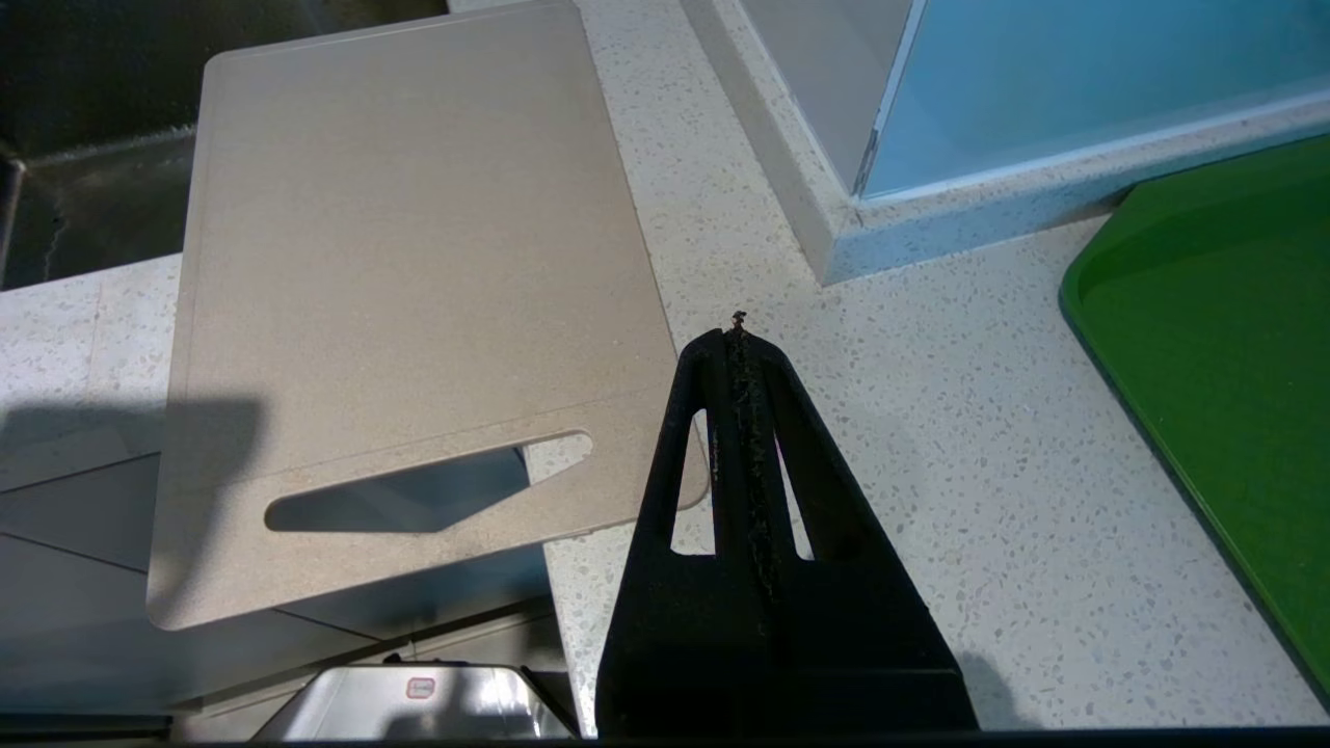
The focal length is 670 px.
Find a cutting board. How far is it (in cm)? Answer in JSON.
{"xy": [405, 259], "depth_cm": 38.3}
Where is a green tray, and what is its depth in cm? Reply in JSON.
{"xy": [1215, 342], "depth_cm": 35.4}
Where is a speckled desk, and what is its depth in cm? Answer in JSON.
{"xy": [913, 435], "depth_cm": 33.1}
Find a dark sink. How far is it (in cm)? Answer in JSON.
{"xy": [95, 208], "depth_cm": 69.5}
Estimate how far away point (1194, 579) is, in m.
0.298
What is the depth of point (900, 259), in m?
0.367
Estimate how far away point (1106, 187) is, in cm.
36.2
